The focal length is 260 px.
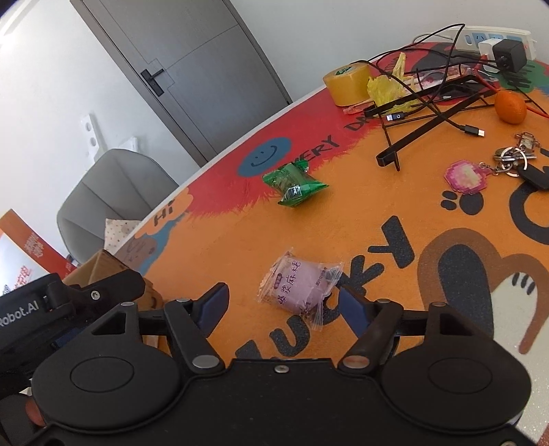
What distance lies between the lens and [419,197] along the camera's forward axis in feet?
0.669

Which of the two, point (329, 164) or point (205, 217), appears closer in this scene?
point (329, 164)

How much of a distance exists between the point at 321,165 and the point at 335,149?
3.4 centimetres

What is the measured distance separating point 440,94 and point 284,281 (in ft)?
1.071

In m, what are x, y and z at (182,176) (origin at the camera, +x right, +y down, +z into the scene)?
(-0.780, -0.387, 1.871)

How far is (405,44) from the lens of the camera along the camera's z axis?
0.567 meters

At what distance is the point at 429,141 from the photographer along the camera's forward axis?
23.7 centimetres

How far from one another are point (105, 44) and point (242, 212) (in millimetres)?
1850

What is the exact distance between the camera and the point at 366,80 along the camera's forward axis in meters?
0.334

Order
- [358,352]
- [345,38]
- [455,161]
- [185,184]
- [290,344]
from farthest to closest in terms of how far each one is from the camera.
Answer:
1. [345,38]
2. [185,184]
3. [455,161]
4. [290,344]
5. [358,352]

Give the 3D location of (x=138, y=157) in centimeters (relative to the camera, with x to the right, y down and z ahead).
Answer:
(-52.5, -25.2, 81.2)

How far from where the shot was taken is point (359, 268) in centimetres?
19.4

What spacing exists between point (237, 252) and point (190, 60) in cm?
175.2

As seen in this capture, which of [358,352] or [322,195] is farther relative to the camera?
[322,195]

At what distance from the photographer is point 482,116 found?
0.216 metres

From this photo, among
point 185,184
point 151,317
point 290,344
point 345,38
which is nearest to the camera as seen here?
point 151,317

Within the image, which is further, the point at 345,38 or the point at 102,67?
the point at 102,67

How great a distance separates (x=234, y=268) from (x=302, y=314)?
4.19 inches

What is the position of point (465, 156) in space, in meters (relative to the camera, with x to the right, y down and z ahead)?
(0.183, -0.070, 0.200)

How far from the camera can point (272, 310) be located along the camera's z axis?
0.208m

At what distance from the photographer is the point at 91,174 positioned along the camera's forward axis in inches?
30.61

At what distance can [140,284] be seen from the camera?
5.12 inches

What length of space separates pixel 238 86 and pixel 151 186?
3.941ft
